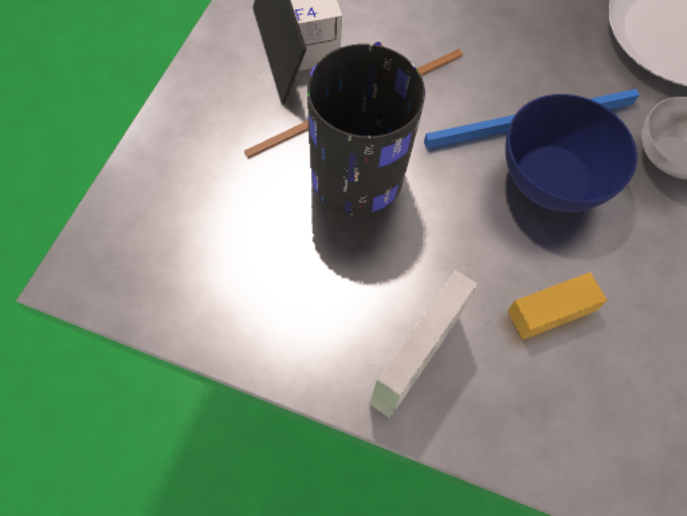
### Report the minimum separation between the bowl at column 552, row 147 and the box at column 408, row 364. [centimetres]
~12.1cm

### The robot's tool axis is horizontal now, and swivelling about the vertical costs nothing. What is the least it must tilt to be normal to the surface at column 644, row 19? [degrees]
~90°

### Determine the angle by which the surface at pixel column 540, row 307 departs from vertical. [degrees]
~90°

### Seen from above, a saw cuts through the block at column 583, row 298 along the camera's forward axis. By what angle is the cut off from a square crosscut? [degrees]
~22°

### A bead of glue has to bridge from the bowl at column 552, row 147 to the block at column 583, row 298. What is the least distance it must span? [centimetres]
~5.7cm

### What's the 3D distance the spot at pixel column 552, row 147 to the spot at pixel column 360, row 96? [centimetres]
~20.6cm

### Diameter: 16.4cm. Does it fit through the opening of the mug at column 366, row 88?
no

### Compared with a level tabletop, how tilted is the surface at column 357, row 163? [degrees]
~89°

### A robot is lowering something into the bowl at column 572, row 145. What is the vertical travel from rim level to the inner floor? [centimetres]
~5.1cm

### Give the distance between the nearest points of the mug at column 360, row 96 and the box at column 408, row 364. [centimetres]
~10.6cm

